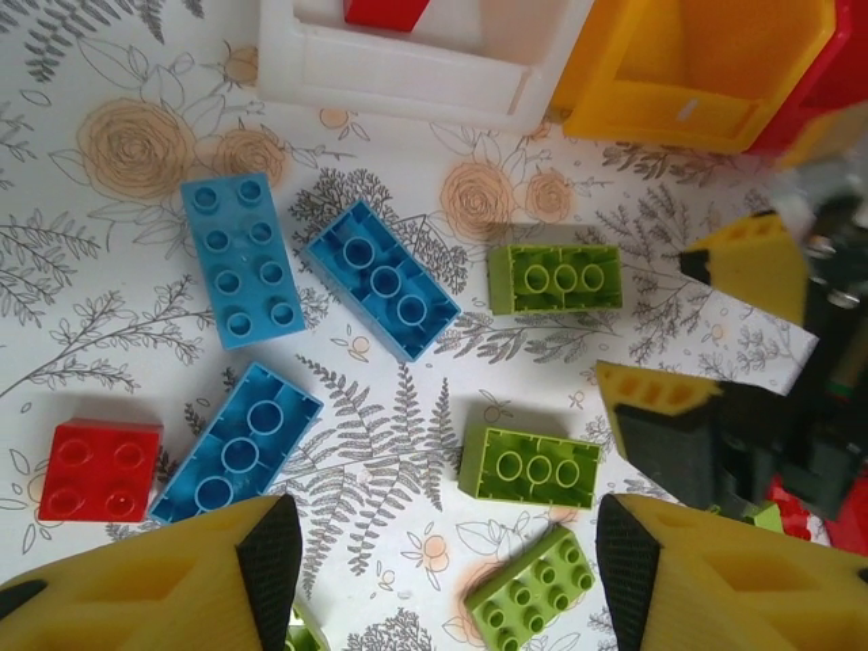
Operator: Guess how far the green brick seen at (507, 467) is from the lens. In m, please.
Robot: 0.242
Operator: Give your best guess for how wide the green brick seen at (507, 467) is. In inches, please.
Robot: 1.2
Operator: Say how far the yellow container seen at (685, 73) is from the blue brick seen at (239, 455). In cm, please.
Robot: 32.0
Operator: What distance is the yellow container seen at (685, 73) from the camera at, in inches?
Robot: 12.3
